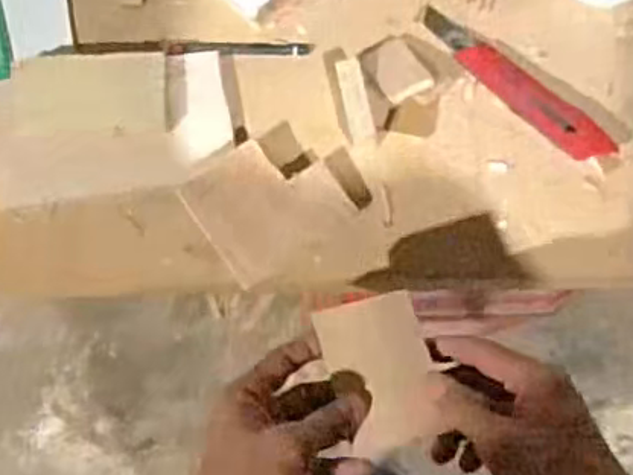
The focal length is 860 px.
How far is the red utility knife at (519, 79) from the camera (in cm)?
66.7
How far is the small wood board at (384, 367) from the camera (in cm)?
51.3
